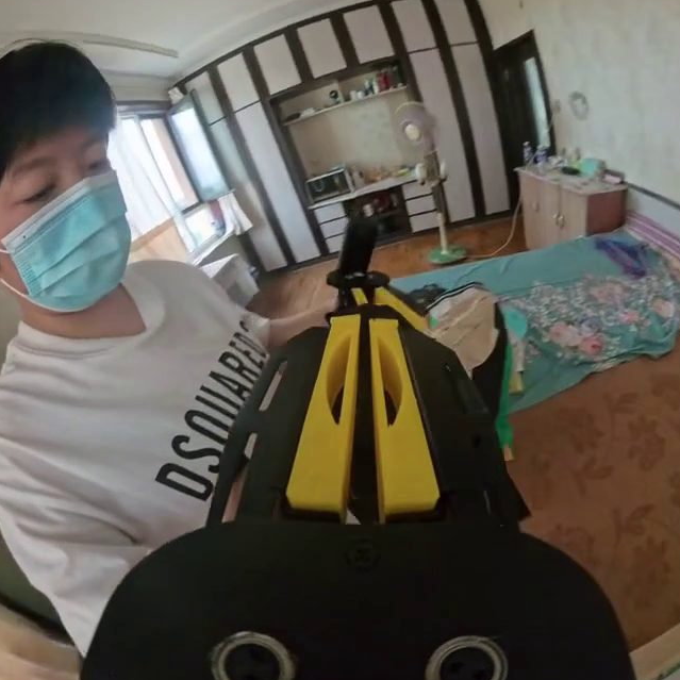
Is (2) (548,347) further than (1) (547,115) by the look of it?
No

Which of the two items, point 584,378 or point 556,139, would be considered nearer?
point 584,378

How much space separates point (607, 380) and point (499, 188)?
605.9 cm

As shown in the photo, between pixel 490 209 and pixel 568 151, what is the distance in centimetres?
268.8

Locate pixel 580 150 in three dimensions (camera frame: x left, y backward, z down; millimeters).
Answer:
(-3725, -3201, -2929)

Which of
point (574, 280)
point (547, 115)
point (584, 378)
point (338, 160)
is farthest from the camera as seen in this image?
point (338, 160)

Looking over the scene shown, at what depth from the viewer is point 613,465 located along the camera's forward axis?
115.8cm

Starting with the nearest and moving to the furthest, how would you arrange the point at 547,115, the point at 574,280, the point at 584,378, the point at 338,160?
the point at 584,378
the point at 574,280
the point at 547,115
the point at 338,160

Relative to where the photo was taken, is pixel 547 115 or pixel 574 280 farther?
pixel 547 115

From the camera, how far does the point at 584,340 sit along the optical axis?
1840mm

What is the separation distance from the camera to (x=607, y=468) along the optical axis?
1170 mm

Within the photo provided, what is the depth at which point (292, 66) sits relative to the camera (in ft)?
15.462

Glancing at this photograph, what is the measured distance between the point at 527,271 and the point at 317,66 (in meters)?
5.910

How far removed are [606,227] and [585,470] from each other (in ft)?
11.151

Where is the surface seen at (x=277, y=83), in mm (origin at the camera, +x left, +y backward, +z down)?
(1427, -4944, -5359)

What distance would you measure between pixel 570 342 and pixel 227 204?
7.029 meters

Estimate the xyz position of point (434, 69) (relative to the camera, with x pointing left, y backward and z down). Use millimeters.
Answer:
(-1886, -4552, -5598)

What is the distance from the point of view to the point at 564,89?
2879 millimetres

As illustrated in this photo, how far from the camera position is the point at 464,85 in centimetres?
465.8

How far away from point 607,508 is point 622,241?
10.328 feet

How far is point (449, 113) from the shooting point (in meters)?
5.085

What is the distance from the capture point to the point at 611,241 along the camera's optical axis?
2.539 metres

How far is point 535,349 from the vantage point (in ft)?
6.596
